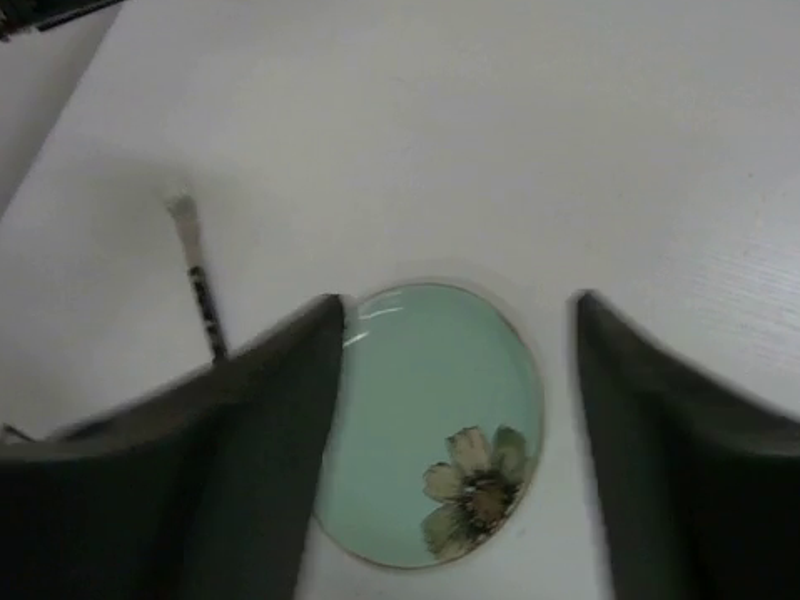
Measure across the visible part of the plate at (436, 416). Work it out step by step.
True span ≈ 20.0 cm
Edge pixels: (414, 568), (458, 286)
Apparent span = √((458 - 414)² + (568 - 286)²) = 285 px
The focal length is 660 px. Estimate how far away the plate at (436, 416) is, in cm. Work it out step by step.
Distance from the camera = focal length · true span / apparent span = 660 · 20.0 / 285 = 46.3 cm
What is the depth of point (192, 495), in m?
0.072
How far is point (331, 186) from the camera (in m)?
0.587
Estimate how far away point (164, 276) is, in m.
0.611
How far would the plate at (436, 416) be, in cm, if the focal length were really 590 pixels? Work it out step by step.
Distance from the camera = focal length · true span / apparent span = 590 · 20.0 / 285 = 41.4 cm
